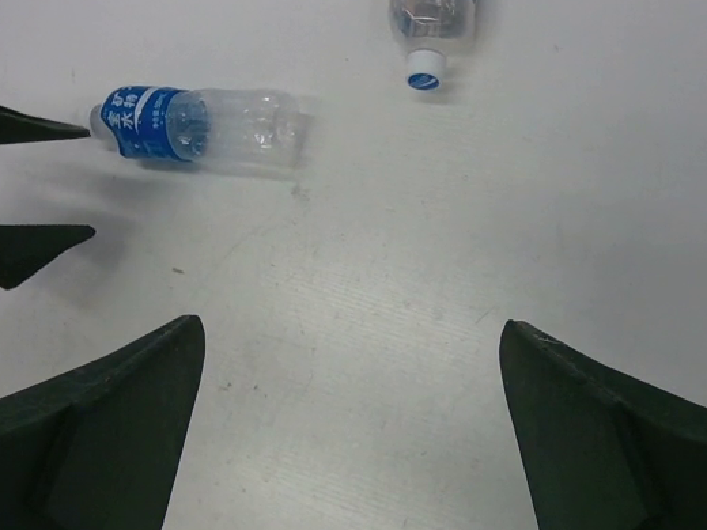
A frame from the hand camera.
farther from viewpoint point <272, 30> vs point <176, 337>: Point <272, 30>
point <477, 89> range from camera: 0.440 m
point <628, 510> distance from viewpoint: 0.079 m
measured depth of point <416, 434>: 0.396 m
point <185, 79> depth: 0.519 m
